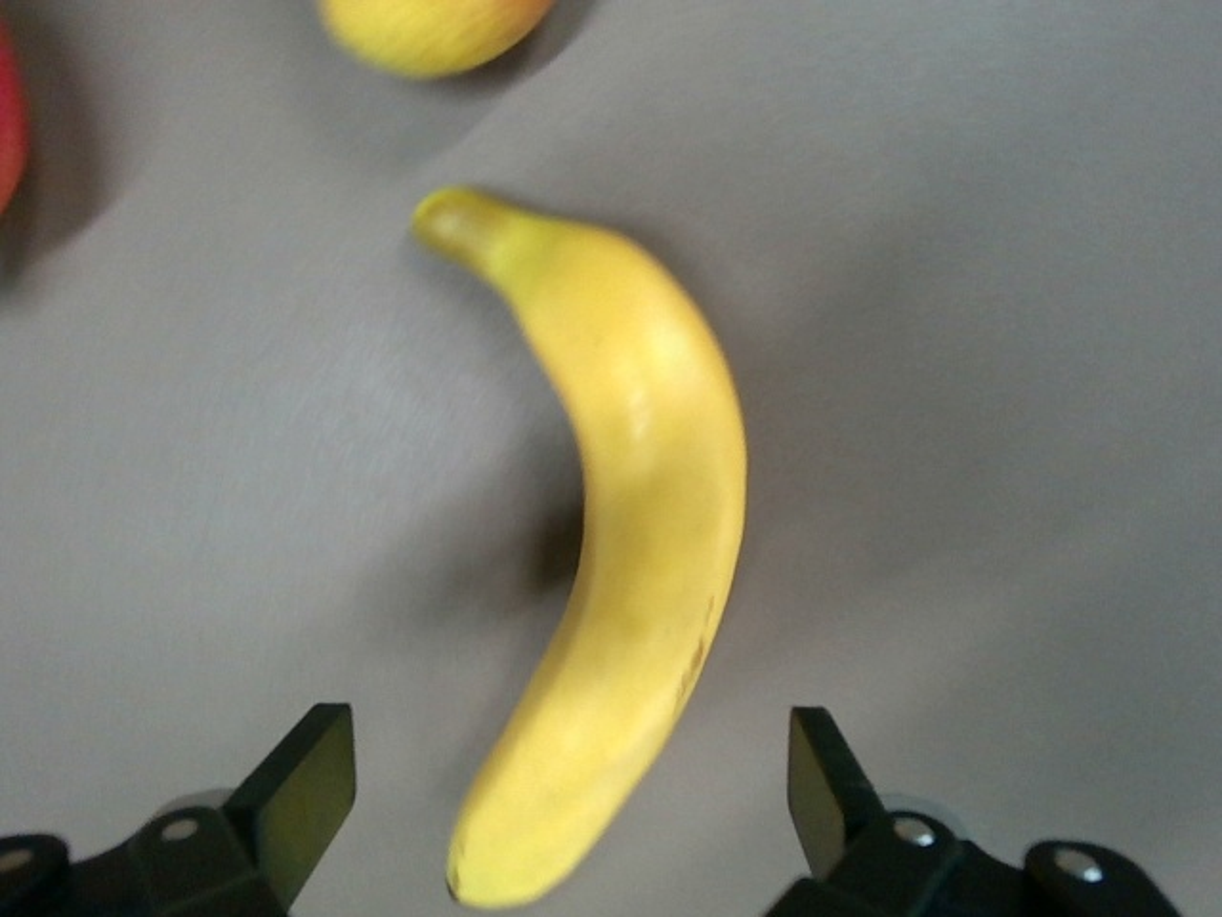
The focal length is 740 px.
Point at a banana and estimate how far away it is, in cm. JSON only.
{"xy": [625, 348], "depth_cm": 16.6}
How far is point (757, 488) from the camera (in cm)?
20.7
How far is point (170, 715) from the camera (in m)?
0.22
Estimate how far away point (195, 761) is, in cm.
22.4
